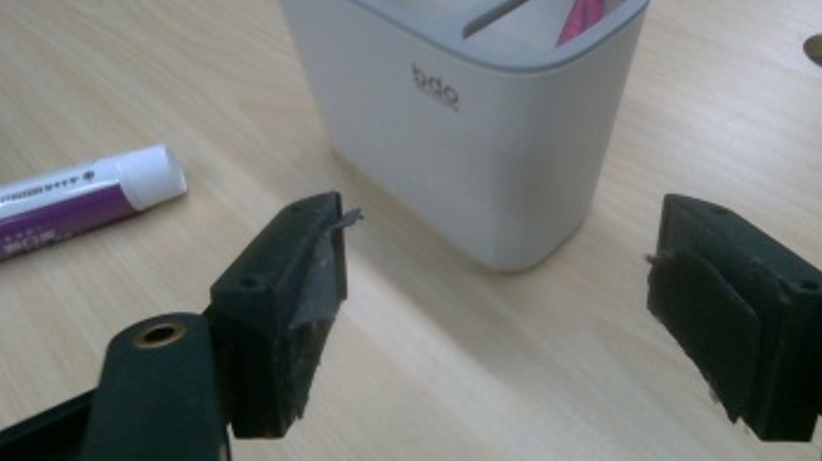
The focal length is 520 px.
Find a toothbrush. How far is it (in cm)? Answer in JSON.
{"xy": [586, 8], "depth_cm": 17.9}
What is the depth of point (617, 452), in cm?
18.1
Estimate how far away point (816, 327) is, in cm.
6.6
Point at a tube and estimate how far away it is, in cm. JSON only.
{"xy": [31, 213], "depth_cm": 23.4}
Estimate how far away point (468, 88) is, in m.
0.155
